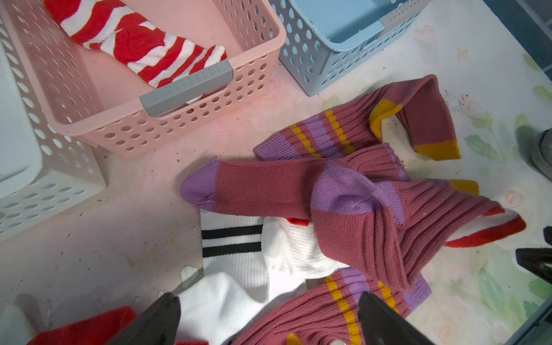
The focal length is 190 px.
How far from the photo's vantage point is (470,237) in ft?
0.67

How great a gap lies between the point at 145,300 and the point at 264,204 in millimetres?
152

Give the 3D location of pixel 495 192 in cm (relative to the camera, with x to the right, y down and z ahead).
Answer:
(31.3, 0.9, 26.8)

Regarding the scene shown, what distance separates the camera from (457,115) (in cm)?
28.8

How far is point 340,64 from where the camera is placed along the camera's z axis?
0.23m

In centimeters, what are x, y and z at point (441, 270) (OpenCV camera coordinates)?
(21.2, 9.8, 23.7)

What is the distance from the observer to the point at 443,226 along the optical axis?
7.17 inches

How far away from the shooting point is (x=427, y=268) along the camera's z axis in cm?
23.5

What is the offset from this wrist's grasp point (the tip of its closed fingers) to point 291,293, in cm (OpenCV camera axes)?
(2.4, 6.0, 11.6)

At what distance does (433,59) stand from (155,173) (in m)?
0.44

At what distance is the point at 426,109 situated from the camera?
0.23 metres

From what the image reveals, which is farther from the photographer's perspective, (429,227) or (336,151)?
(336,151)

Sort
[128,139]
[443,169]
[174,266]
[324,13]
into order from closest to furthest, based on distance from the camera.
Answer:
1. [128,139]
2. [174,266]
3. [443,169]
4. [324,13]

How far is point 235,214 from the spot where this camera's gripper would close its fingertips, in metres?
0.11

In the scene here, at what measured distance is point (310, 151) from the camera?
233mm

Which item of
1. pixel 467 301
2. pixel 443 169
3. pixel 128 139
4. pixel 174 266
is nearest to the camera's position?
pixel 128 139

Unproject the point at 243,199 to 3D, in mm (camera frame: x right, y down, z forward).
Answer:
(-28, 15, 205)

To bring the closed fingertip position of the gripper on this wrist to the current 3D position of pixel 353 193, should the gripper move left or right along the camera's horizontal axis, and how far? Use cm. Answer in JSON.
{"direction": "right", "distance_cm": 7.0}

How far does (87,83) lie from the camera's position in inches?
8.84

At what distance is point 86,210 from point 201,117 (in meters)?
0.16

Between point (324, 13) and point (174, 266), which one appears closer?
point (174, 266)

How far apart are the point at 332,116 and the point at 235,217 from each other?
0.17 m

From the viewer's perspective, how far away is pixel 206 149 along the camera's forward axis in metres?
0.24

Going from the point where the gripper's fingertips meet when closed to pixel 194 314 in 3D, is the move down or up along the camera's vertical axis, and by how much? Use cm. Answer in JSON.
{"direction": "down", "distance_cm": 7.0}

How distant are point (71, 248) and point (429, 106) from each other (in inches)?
16.54

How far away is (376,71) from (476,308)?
31.7cm

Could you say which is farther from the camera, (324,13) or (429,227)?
(324,13)
